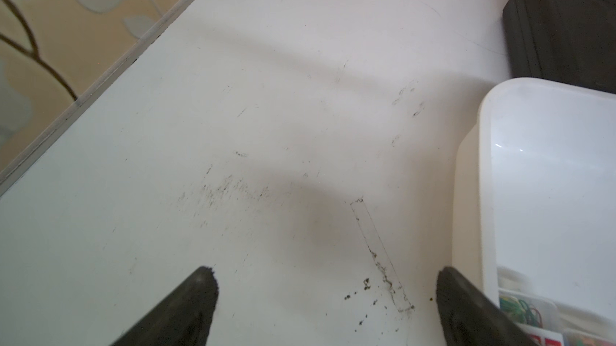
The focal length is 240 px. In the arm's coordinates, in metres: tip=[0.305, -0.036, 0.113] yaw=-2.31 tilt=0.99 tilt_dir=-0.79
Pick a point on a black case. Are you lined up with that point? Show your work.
Black case: pixel (591, 27)
Spot straight below the gripper: (316, 286)
Error right in the picture ≈ 0.256 m
Error up in the picture ≈ 0.203 m
Picture right, in the arm's axes = (cos(yaw), sin(yaw)) = (cos(-2.31), sin(-2.31)) = (-0.674, -0.739)
Picture up, in the arm's axes = (-sin(yaw), cos(yaw)) = (0.739, -0.674)
Move = error right × picture right + error up × picture up = 0.256 × (-0.674, -0.739) + 0.203 × (0.739, -0.674) = (-0.023, -0.326) m
New position = tip + move = (0.305, -0.036) + (-0.023, -0.326) = (0.282, -0.362) m
Distance to move = √((-0.023)² + (-0.326)²) = 0.327 m
Lined up (within 0.02 m)? 0.327 ≥ 0.02, so no
